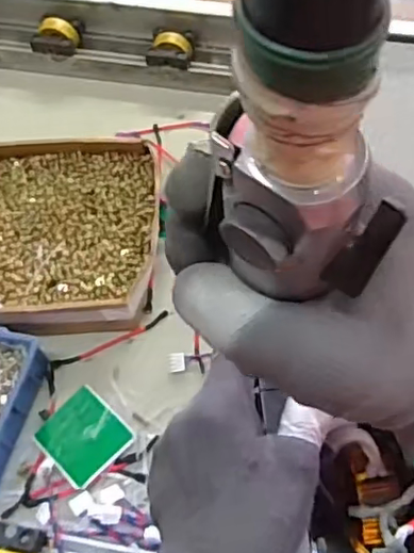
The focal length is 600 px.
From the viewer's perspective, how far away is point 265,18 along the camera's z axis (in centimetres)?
9.5

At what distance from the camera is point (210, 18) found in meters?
0.730

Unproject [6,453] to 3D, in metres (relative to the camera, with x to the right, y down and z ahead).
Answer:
(-0.169, 0.150, 0.569)

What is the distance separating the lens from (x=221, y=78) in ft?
2.384

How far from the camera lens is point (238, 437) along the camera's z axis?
0.996 feet

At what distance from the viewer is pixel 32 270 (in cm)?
63.6

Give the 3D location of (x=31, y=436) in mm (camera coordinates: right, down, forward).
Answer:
(-153, 140, 584)

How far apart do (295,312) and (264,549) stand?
15.5cm

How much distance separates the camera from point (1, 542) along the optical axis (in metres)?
0.499

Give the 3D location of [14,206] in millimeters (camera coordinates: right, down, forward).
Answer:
(-202, -79, 672)

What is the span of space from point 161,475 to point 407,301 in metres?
0.187

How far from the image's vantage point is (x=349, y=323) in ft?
0.576

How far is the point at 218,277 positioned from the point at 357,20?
0.330 ft

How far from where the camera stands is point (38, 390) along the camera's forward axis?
0.605m

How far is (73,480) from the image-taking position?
0.560 metres
